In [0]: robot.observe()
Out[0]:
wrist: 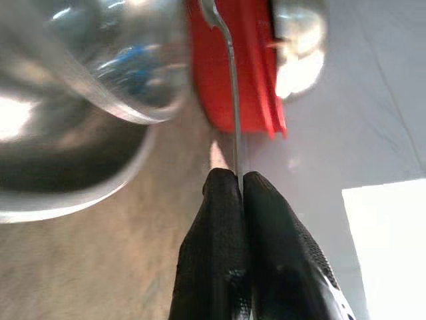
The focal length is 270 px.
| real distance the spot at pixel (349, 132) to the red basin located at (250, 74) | 29.7 cm. |
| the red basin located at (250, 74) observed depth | 31.1 cm. |
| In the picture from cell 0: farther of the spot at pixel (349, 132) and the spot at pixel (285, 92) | The spot at pixel (349, 132). |
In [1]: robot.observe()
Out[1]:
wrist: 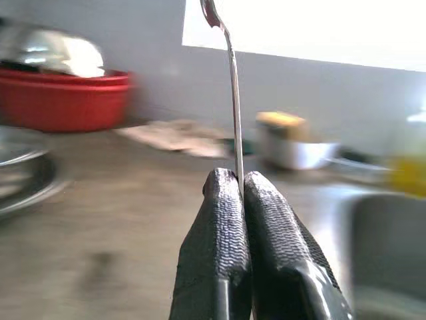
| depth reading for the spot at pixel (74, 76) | 46.4 cm. |
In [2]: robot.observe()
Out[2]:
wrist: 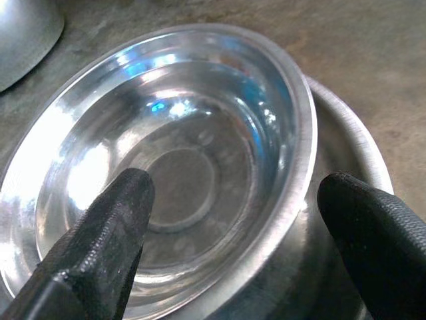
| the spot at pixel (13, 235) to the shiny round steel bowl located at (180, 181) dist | 8.6 cm. |
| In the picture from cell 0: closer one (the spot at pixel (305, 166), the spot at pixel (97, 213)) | The spot at pixel (97, 213). |
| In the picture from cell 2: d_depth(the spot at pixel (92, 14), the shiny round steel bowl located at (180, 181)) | 17.4 cm. |
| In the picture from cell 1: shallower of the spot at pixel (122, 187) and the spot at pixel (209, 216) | The spot at pixel (209, 216). |
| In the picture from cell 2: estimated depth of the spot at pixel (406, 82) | 14.8 cm. |
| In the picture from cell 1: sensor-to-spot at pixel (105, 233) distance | 23.6 cm. |
